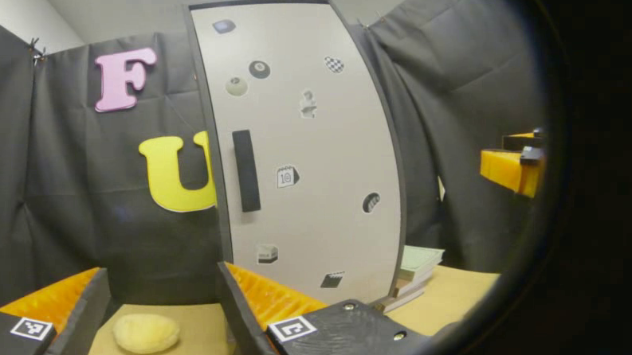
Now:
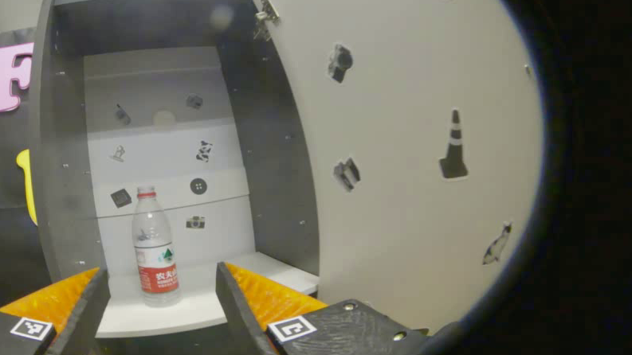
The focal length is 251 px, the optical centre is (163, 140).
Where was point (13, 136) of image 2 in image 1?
[133, 129]
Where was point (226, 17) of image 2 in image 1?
hidden
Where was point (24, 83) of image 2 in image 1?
[138, 85]
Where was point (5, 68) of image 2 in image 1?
[118, 71]
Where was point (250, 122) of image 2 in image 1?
hidden
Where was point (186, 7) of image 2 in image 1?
hidden
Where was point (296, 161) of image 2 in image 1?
hidden
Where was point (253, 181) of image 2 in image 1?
hidden
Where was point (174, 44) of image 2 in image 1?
hidden
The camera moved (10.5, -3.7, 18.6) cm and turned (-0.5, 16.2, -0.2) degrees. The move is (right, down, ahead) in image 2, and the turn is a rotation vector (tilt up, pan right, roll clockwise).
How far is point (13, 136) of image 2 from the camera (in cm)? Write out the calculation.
Match in image 1: (133, 129)
Lens distortion: too large to triangulate
Depth ≈ 68.9 cm
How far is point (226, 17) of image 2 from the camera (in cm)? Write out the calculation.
Match in image 1: hidden, so can't triangulate
Depth ≈ 46.6 cm
